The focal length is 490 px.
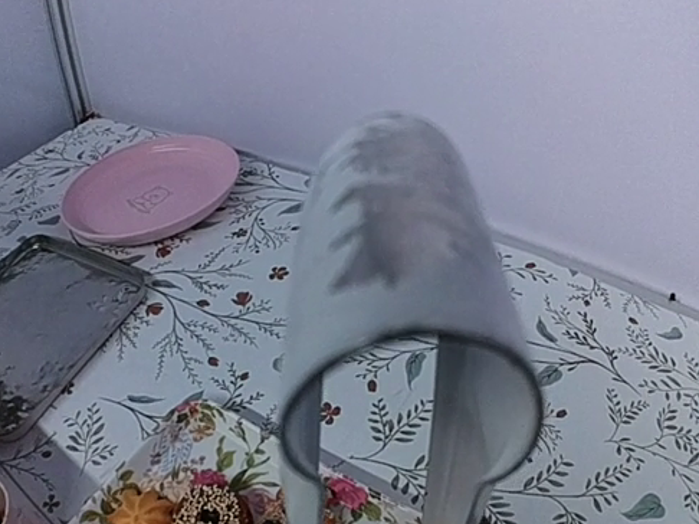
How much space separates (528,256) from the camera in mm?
422

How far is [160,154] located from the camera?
21.49 inches

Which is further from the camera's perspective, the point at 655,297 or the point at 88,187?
the point at 88,187

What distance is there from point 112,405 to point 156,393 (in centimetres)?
3.3

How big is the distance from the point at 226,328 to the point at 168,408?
78 millimetres

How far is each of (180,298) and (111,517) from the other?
0.190 meters

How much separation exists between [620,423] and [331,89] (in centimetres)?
39.7

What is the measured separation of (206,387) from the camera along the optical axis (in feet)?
1.047

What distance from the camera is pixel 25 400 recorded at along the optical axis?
0.984 feet

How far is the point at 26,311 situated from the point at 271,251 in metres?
0.231

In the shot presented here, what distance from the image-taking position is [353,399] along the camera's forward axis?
0.312 meters

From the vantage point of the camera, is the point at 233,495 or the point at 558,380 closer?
the point at 233,495

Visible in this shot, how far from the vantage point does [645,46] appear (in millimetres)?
297

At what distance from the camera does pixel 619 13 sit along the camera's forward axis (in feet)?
0.968

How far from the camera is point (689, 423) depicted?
28.1cm

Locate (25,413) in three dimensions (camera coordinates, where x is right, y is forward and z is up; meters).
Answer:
(-0.238, 0.292, -0.107)

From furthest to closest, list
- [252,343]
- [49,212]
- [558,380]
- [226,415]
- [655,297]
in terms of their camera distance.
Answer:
[49,212] > [655,297] > [252,343] > [558,380] > [226,415]

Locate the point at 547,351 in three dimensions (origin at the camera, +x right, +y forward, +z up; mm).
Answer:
(146, 339, -66)

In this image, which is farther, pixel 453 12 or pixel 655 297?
pixel 655 297

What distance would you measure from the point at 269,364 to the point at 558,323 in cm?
22.4

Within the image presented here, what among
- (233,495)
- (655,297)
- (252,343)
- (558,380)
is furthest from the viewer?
(655,297)

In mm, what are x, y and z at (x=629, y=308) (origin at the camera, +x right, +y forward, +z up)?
(238, 369, -38)

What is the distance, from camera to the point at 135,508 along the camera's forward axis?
0.773 ft
